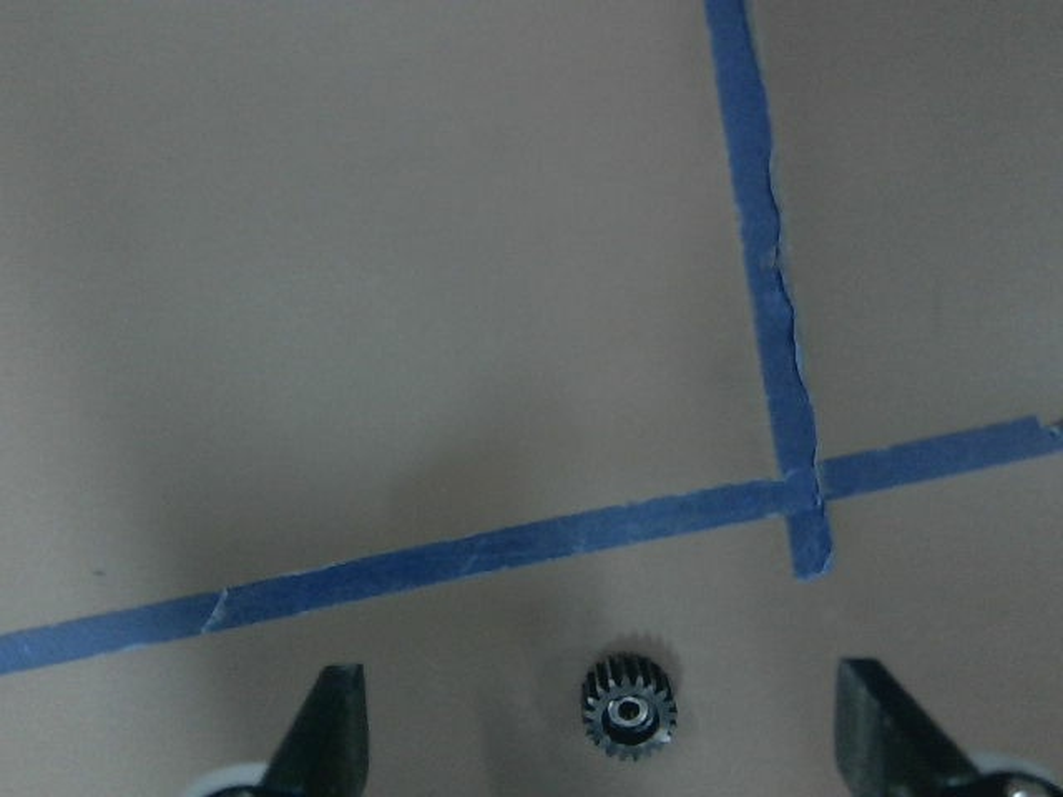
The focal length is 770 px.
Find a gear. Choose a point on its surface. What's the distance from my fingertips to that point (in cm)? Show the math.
Where the fingertips would meet: pixel (595, 677), depth ≈ 16.0 cm
Gear: pixel (628, 701), depth ≈ 18.2 cm
Ahead = object depth - fingertip depth = 18.2 - 16.0 = 2.2 cm
Right of the fingertips ≈ 0.9 cm
Down from the fingertips ≈ 1.4 cm
Straight-line distance = √(ahead² + right² + down²) = √(2.2² + 0.9² + 1.4²) = 2.8 cm
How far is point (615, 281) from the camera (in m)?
0.170
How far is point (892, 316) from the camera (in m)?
0.171
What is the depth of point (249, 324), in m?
0.172
